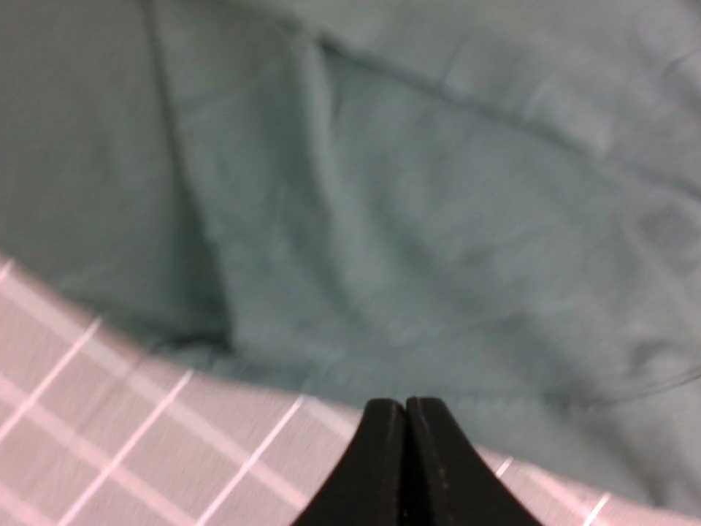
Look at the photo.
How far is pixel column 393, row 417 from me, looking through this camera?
10.4 cm
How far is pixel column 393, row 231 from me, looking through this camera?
32.5 cm
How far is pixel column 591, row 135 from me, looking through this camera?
33.5 cm
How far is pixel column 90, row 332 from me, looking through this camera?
31.8 cm
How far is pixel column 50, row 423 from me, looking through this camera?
31.3 cm
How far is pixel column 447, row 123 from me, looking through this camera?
33.3 cm
